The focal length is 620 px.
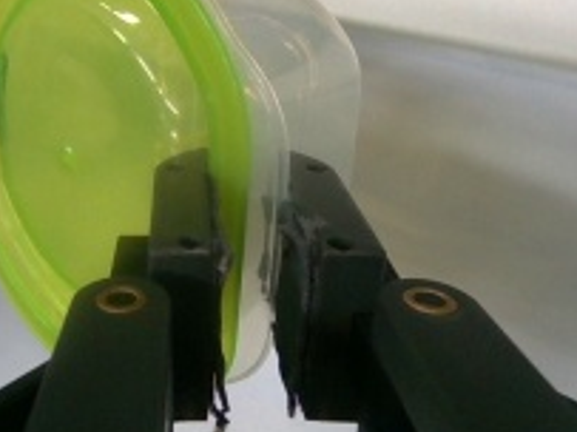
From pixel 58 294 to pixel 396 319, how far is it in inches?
4.48

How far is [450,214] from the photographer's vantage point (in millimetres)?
224

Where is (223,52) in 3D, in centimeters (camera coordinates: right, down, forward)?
(-1.0, -2.5, 9.4)

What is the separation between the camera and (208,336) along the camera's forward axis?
3.10 inches

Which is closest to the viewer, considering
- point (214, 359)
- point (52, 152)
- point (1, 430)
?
point (1, 430)

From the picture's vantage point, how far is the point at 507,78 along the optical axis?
0.230 metres

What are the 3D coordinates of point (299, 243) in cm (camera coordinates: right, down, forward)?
(0.1, 0.3, 8.2)

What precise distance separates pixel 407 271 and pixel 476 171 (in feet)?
0.135

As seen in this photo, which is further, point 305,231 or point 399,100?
point 399,100

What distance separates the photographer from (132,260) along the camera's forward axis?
8.6cm

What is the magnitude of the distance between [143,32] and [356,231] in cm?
6.0

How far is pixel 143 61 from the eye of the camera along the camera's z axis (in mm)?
116

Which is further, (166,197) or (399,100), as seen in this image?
(399,100)

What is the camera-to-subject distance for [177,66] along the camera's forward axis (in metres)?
0.110

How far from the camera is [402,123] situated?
9.45 inches

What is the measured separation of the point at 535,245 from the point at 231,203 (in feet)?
0.462

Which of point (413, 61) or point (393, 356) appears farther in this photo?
point (413, 61)

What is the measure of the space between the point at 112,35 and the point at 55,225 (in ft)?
0.189

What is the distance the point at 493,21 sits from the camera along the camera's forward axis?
8.81 inches

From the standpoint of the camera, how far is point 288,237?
8.5cm

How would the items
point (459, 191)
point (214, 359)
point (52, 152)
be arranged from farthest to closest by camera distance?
1. point (459, 191)
2. point (52, 152)
3. point (214, 359)

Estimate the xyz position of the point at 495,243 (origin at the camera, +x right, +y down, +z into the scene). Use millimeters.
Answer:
(66, 8, 216)
